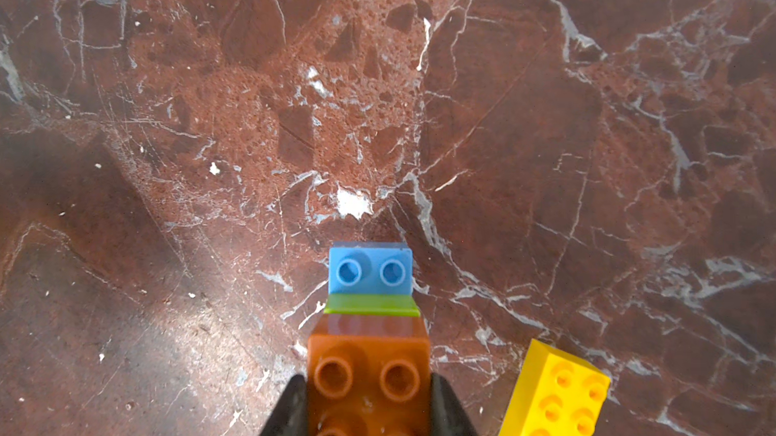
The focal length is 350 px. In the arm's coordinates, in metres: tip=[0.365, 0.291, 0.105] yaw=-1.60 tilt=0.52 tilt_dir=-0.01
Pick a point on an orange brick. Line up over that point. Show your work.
Orange brick: at (367, 393)
Spot straight below the gripper: (368, 390)
Offset right in the image ≈ 0.000 m
Offset up in the image ≈ 0.003 m
Image right, in the arm's axes = (cos(yaw), sin(yaw)) = (cos(-1.60), sin(-1.60)) = (-0.029, -1.000)
Image up, in the arm's axes = (-sin(yaw), cos(yaw)) = (1.000, -0.029)
Move = offset right * image right + offset up * image up = 0.000 * (-0.029, -1.000) + 0.003 * (1.000, -0.029) = (0.003, 0.000) m
New position = tip + move = (0.365, 0.291) + (0.003, 0.000) = (0.368, 0.291) m
Length of the move = sqrt(0.003^2 + 0.000^2) = 0.003 m
Lined up to begin with (within 0.02 m)? 0.003 < 0.02, so yes
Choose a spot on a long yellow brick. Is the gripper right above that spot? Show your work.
Long yellow brick: at (551, 416)
Spot straight below the gripper: (368, 390)
Offset right in the image ≈ 0.088 m
Offset up in the image ≈ -0.045 m
Image right, in the arm's axes = (cos(yaw), sin(yaw)) = (cos(-1.60), sin(-1.60)) = (-0.029, -1.000)
Image up, in the arm's axes = (-sin(yaw), cos(yaw)) = (1.000, -0.029)
Move = offset right * image right + offset up * image up = 0.088 * (-0.029, -1.000) + (-0.045) * (1.000, -0.029) = (-0.048, -0.087) m
New position = tip + move = (0.365, 0.291) + (-0.048, -0.087) = (0.317, 0.204) m
Length of the move = sqrt((-0.048)^2 + (-0.087)^2) = 0.099 m
Lined up (within 0.02 m)? 0.099 >= 0.02, so no
